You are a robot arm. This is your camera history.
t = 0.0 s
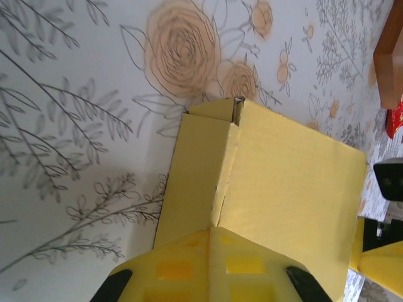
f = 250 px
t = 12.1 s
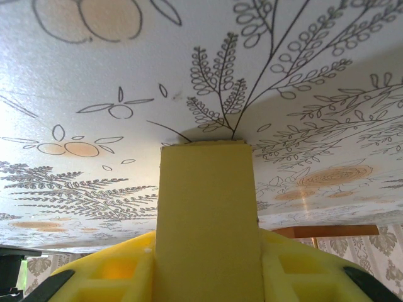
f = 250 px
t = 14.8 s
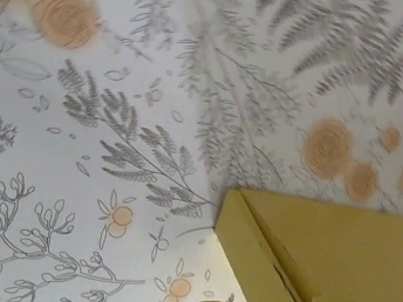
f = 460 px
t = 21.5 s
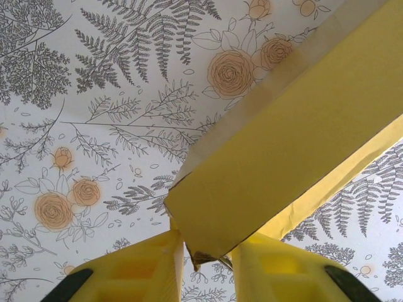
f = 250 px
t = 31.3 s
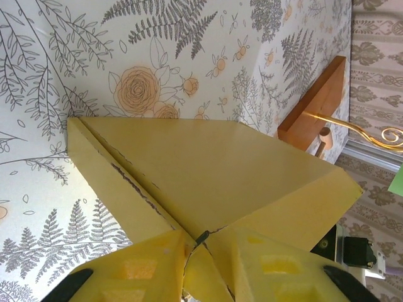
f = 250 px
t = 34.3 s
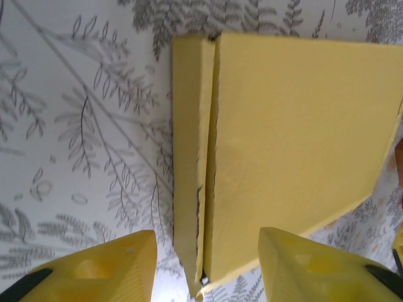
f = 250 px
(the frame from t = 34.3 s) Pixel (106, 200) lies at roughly 128mm from the camera.
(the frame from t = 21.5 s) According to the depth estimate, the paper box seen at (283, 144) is 77mm from the camera.
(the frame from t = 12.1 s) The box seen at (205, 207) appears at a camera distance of 75mm.
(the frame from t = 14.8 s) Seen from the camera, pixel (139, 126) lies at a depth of 250mm.
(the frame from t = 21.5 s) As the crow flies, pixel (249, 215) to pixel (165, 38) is 182mm.
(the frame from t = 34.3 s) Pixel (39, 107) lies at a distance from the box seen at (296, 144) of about 127mm.
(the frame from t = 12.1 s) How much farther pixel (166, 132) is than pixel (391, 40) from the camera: 30mm.
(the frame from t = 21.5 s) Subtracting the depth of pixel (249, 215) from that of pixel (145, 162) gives 149mm.
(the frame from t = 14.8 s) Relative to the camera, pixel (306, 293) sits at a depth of 187mm.
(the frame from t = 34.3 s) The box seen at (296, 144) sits 139mm from the camera.
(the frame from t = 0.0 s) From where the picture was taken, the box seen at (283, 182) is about 125mm away.
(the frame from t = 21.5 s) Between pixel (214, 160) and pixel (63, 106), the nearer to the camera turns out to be pixel (214, 160).
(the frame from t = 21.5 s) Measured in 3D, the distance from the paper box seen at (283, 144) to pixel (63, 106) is 217mm.
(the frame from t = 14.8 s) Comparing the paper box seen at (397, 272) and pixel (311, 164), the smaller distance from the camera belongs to the paper box seen at (397, 272).
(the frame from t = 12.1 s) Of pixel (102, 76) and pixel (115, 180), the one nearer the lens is pixel (102, 76).
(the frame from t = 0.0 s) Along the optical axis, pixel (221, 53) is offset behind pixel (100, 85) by 35mm.
